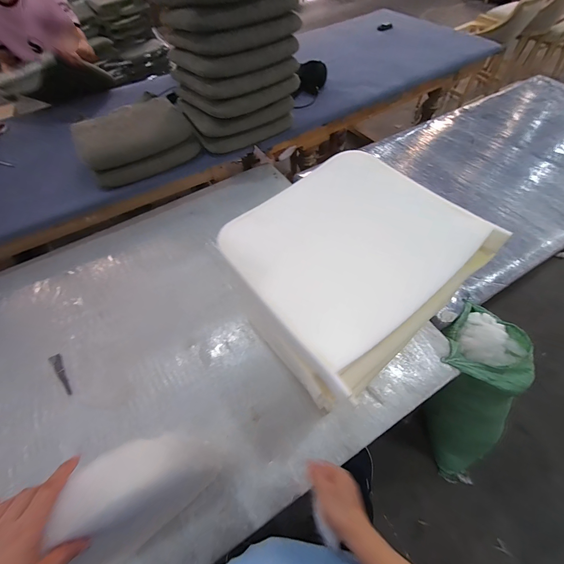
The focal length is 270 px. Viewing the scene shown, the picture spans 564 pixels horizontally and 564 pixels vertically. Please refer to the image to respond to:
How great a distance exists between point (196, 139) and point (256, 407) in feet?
3.472

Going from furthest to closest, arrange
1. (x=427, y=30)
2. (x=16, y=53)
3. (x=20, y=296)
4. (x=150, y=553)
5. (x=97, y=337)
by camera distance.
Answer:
(x=427, y=30), (x=16, y=53), (x=20, y=296), (x=97, y=337), (x=150, y=553)

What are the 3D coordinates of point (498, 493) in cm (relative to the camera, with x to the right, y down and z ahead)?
(97.1, 94.8, 122.2)

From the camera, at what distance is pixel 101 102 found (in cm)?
157.9

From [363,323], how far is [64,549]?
1.701 ft

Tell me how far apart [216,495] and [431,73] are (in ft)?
6.948

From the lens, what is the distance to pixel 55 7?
1404mm

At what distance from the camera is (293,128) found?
4.244 ft

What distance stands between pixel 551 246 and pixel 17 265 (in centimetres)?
210.2

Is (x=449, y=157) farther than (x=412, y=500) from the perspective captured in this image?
Yes

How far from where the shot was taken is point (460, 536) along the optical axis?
1.102 m

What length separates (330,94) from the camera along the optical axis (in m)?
1.425

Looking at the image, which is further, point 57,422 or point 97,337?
point 97,337

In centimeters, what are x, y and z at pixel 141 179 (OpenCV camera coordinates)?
(-59.2, -43.4, 115.1)

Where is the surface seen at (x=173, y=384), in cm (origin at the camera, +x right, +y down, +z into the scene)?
(-32.2, 30.6, 81.1)

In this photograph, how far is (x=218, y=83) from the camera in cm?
98.4

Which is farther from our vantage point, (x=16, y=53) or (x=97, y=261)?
(x=16, y=53)

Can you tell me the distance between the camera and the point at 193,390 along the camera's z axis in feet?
2.622

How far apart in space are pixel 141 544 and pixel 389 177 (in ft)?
3.321

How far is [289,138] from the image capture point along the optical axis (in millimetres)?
1324

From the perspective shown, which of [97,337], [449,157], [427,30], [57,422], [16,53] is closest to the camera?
[57,422]

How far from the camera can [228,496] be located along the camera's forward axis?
26.02 inches

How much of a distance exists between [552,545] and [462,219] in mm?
1463
